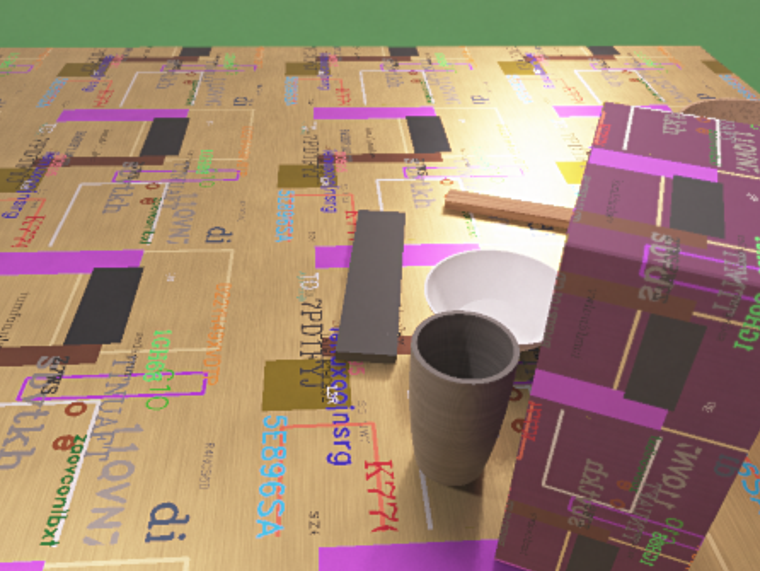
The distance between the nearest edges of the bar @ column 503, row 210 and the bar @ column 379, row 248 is 0.034 m.
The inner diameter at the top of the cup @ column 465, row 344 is 0.040 m.
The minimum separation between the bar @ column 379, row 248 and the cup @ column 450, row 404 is 0.048 m.
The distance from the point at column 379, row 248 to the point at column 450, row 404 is 0.194 m.
